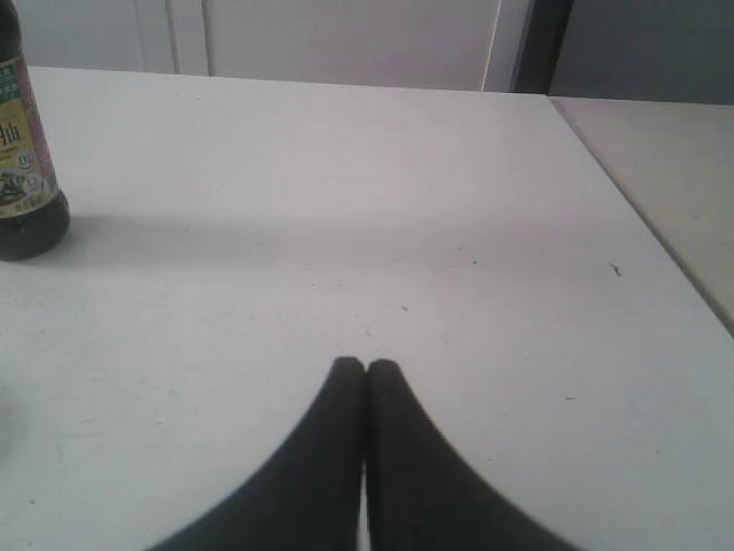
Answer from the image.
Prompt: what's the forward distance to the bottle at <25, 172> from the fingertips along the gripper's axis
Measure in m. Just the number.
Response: 0.254

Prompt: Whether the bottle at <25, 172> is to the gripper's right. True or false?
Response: false

